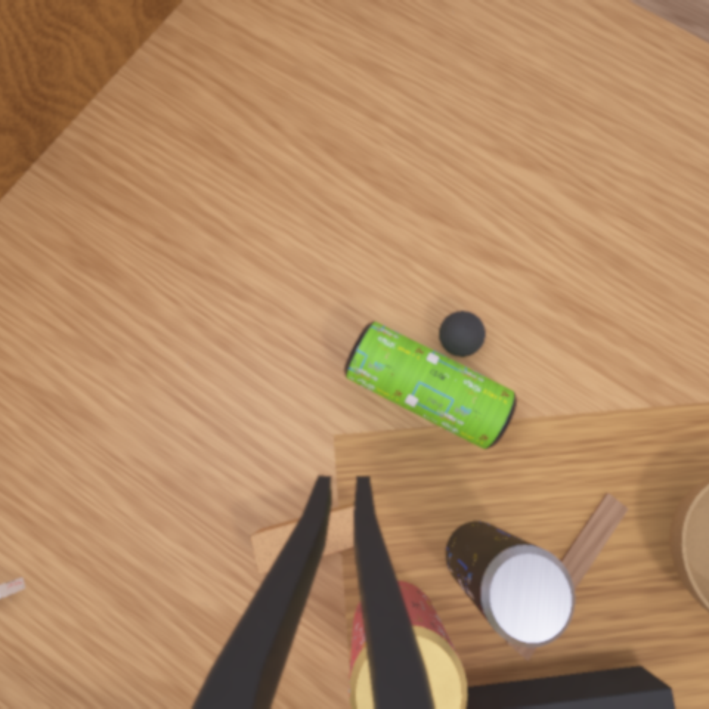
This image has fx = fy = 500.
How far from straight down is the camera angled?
12°.
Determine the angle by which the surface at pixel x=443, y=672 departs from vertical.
90°.
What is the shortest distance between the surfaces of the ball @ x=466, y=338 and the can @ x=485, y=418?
0.7 cm.
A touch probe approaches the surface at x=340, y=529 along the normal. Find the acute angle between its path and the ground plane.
90°.
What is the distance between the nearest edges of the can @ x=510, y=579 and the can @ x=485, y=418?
5.6 cm.
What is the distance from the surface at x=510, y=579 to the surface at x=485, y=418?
12.7 cm.
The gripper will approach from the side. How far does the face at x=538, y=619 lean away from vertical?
90°.
